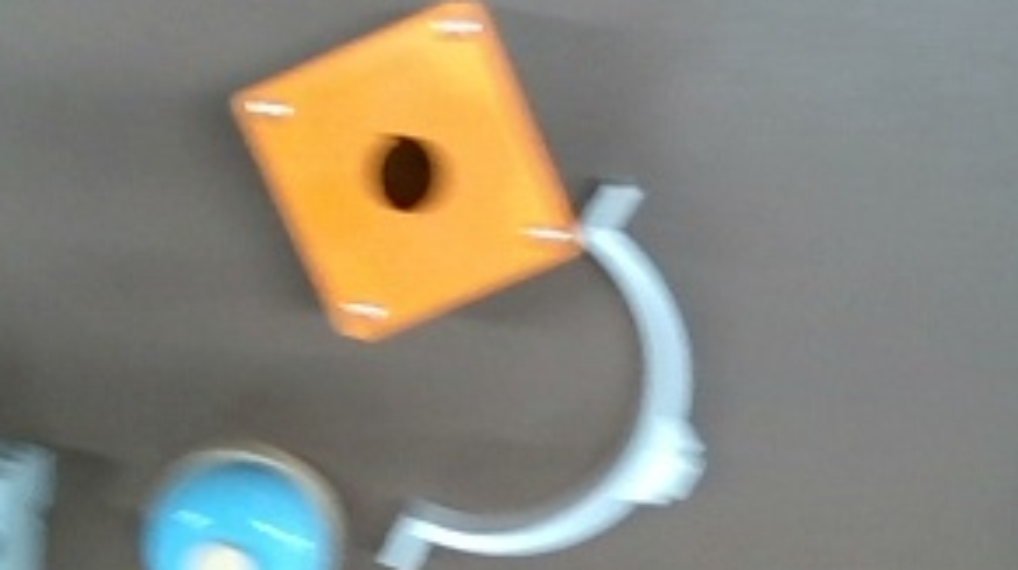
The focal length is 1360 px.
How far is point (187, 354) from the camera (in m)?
0.469
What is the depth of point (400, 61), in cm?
38.2
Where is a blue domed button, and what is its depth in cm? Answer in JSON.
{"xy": [239, 526], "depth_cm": 44.8}
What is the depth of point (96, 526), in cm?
48.7
